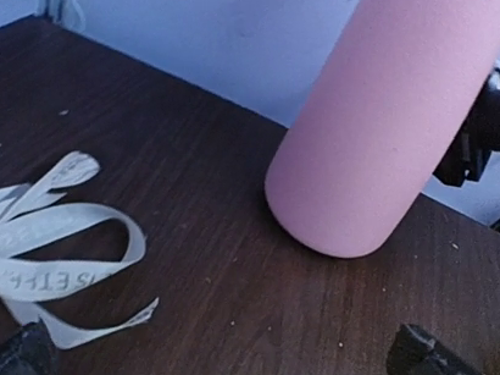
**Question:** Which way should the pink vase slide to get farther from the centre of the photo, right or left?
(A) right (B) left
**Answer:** A

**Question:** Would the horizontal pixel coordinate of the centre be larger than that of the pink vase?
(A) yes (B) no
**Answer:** B

